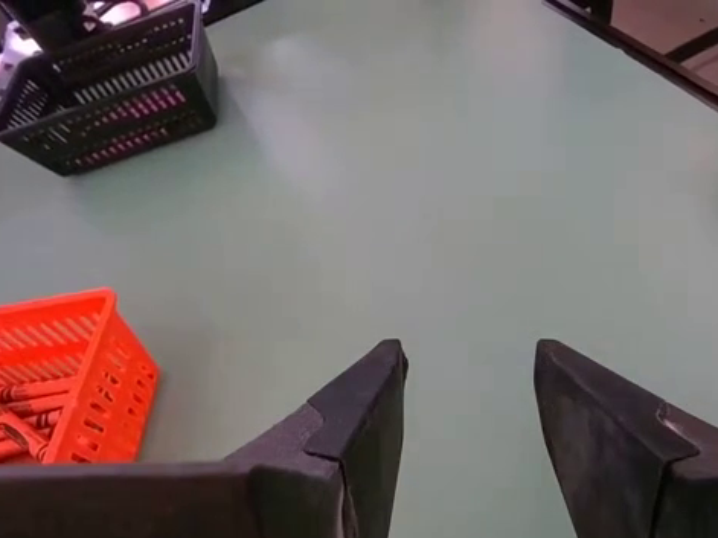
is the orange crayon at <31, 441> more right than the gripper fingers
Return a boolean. false
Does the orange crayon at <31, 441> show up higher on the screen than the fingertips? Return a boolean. false
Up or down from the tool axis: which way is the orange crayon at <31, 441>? down
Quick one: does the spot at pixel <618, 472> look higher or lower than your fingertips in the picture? lower
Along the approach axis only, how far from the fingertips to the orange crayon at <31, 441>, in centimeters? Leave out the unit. 9.0
